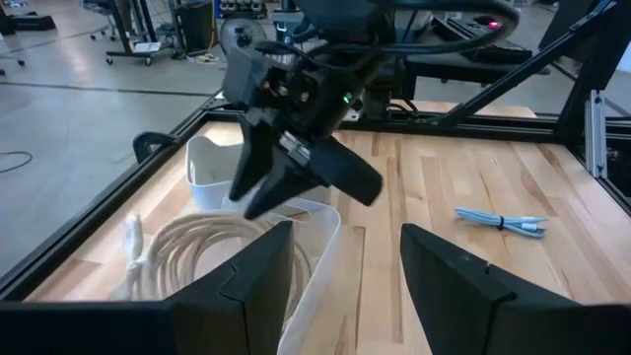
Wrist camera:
<question>what depth is the spot at (266, 255) at
(in millimetres) Return JSON.</question>
<answer>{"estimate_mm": 79}</answer>
<question>please estimate depth for the spot at (461, 239)
(in millimetres) Return JSON.</question>
<answer>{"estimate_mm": 418}</answer>
<question>depth from camera for the spot at (564, 45)
(in millimetres) Return JSON.</question>
<answer>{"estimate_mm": 542}</answer>
<question>Is the spot at (56, 131) farther from the camera than the spot at (237, 218)? Return JSON.</question>
<answer>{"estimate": true}</answer>
<question>Can you tell me whether the spot at (339, 61) or the spot at (71, 114) is closer to the camera? Return JSON.</question>
<answer>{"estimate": "spot at (339, 61)"}</answer>
